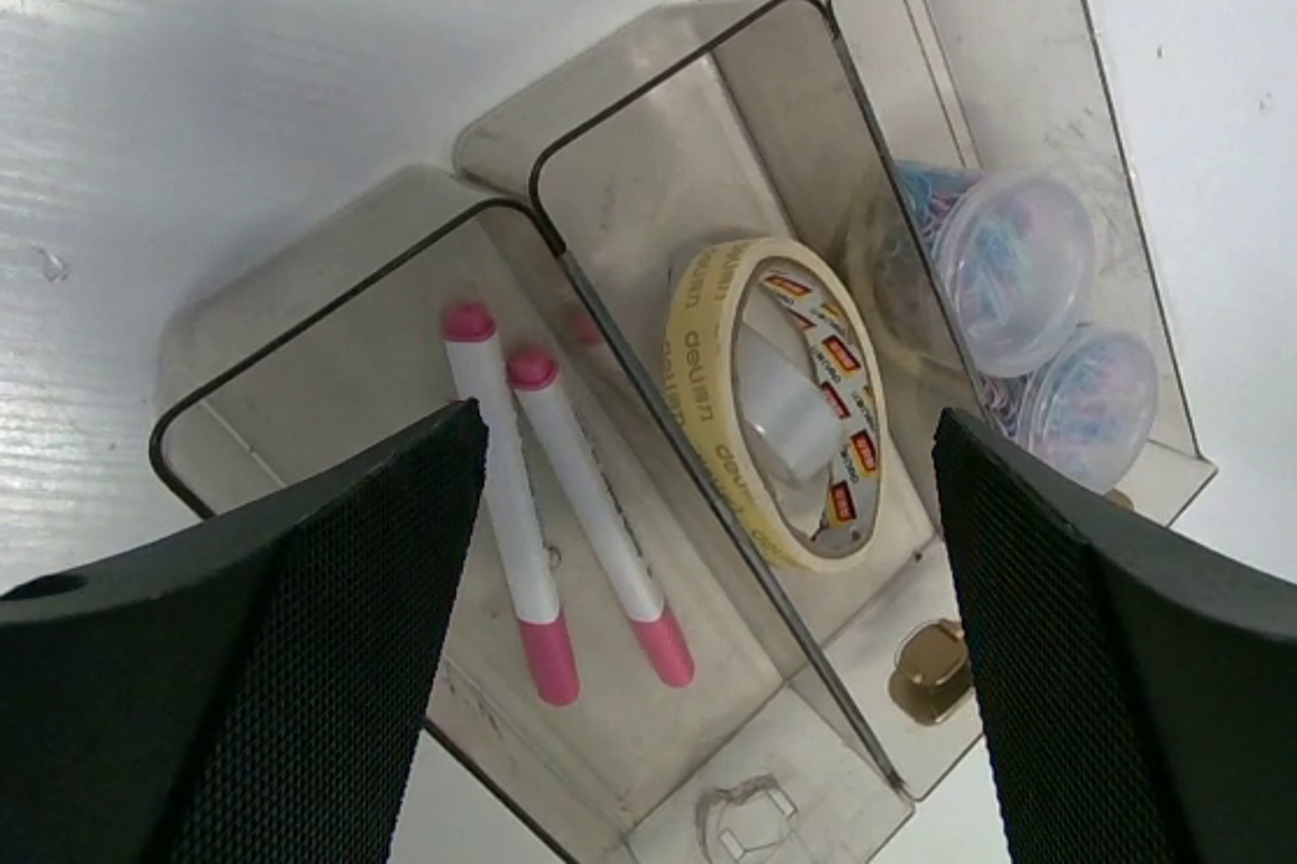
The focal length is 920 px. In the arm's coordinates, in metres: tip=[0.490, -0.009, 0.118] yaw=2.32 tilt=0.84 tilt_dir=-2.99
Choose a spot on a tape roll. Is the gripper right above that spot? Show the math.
Tape roll: pixel (783, 271)
Going straight down, the gripper lands at: (507, 300)
Offset right in the image ≈ 0.075 m
Offset up in the image ≈ 0.004 m
Image right, in the arm's axes = (cos(yaw), sin(yaw)) = (cos(2.32), sin(2.32)) = (-0.681, 0.732)
Image up, in the arm's axes = (-sin(yaw), cos(yaw)) = (-0.732, -0.681)
Move = offset right · image right + offset up · image up = 0.075 · (-0.681, 0.732) + 0.004 · (-0.732, -0.681) = (-0.054, 0.052) m
Goal = tip + move = (0.490, -0.009) + (-0.054, 0.052) = (0.436, 0.043) m
Length of the move = √((-0.054)² + 0.052²) = 0.075 m
Lined up (within 0.02 m)? 0.075 ≥ 0.02, so no
